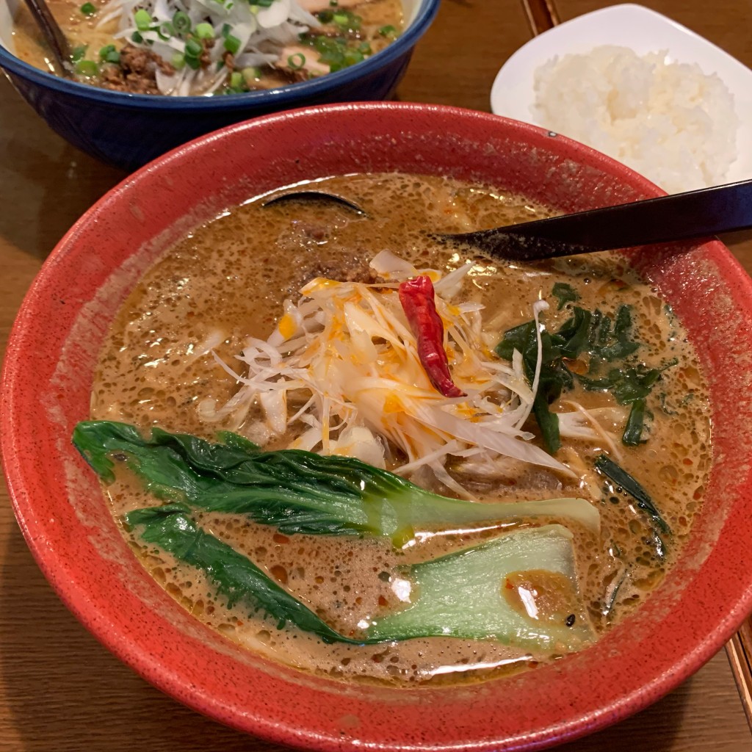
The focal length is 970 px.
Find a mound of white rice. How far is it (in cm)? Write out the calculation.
Location: (641, 114)
Edges: (534, 74), (734, 148)
Apparent size = sqrt((734 - 534)^2 + (148 - 74)^2) = 213 px
Actual size: about 8.9 cm
Depth = focal length * actual size / apparent size = 970 * 8.9 / 213 = 40.5 cm
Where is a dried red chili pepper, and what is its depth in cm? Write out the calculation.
Location: (428, 333)
Edges: (411, 279), (447, 396)
Apparent size = sqrt((447 - 411)^2 + (396 - 279)^2) = 122 px
Actual size: about 3.5 cm
Depth = focal length * actual size / apparent size = 970 * 3.5 / 122 = 27.8 cm
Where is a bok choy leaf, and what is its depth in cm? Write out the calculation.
Location: (294, 484)
Edges: (76, 446), (595, 529)
Apparent size = sqrt((595 - 76)^2 + (529 - 446)^2) = 526 px
Actual size: about 14.4 cm
Depth = focal length * actual size / apparent size = 970 * 14.4 / 526 = 26.6 cm
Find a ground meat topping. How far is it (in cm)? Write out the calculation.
Location: (135, 71)
Edges: (101, 78), (170, 64)
Apparent size = sqrt((170 - 101)^2 + (78 - 64)^2) = 70 px
Actual size: about 2.7 cm
Depth = focal length * actual size / apparent size = 970 * 2.7 / 70 = 37.4 cm
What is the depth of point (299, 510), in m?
0.264
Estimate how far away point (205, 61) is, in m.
0.373
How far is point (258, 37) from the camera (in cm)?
37.9
